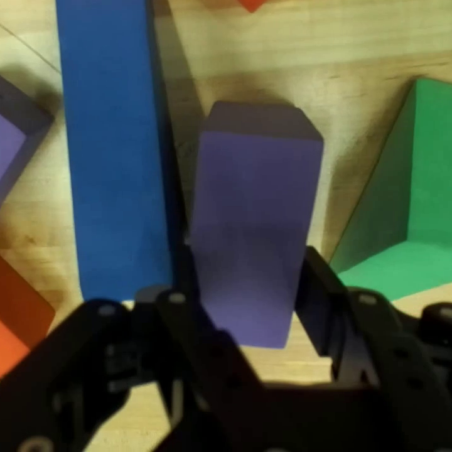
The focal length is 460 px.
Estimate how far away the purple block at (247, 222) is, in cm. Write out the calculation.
Physical size ≈ 3.6 cm
Endpoints: (192, 215), (308, 230)
Size in the image = √((308 - 192)² + (230 - 215)²) = 117 px
Depth = focal length × physical size / size in the image = 460 × 3.6 / 117 = 14.2 cm
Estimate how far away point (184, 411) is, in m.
0.10
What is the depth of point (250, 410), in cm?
7.7
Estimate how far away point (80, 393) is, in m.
0.10
